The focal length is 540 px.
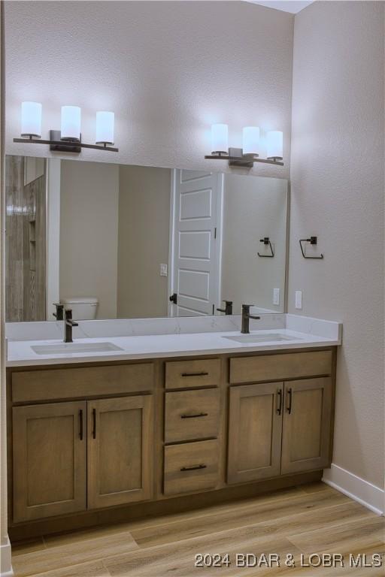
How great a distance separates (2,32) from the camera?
6.84 feet

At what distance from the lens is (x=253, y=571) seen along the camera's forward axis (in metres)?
2.26

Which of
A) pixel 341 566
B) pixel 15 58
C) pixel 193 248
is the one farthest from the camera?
pixel 193 248

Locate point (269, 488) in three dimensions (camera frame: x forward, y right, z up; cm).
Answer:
(303, 43, -112)

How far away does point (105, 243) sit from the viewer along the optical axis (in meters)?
3.01

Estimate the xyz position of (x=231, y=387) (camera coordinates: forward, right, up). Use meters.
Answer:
(2.80, 0.20, -0.51)

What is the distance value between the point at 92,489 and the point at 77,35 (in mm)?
2296

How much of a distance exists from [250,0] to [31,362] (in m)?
2.49

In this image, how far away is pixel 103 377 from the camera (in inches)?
98.5

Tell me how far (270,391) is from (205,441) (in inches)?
17.4

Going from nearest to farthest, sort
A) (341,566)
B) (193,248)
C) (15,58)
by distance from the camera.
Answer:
(341,566), (15,58), (193,248)

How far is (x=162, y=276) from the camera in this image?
3.16 m

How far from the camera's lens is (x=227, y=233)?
3.31 m

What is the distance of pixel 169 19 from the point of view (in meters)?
3.06

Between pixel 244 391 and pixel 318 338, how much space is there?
0.59 meters

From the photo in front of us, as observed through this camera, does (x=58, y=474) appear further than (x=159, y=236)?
No

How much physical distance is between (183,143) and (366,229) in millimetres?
1151

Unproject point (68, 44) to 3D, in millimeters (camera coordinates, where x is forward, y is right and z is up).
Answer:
(2848, -650, 1281)

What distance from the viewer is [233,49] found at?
327cm

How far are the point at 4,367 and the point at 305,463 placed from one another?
176 cm

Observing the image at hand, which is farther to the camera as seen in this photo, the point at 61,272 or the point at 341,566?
the point at 61,272

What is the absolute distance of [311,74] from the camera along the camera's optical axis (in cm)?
327

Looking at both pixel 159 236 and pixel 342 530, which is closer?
pixel 342 530
